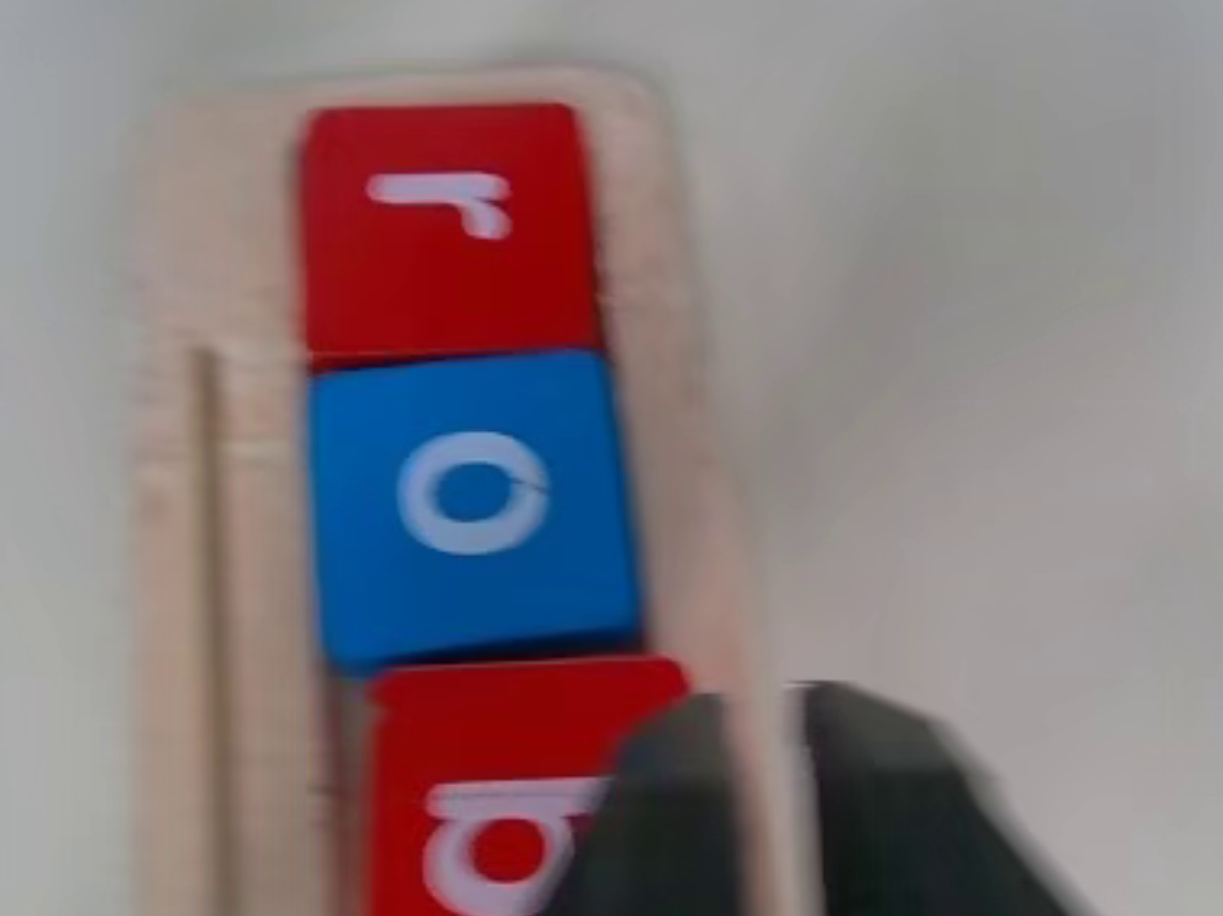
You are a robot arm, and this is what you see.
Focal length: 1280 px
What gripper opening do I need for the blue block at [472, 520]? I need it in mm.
The blue block at [472, 520]: about 31 millimetres.
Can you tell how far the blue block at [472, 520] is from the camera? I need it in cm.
I'd say 12.6 centimetres.
